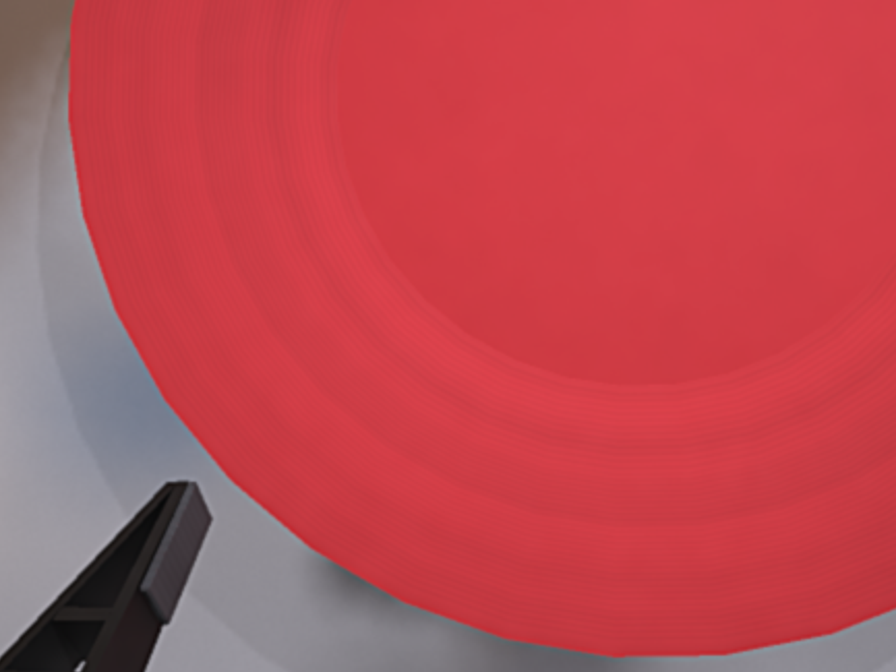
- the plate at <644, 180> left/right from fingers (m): right: 0.021
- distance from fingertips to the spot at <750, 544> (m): 0.061
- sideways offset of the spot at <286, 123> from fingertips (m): left: 0.061
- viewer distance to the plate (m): 0.175
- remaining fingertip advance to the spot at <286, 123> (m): 0.089
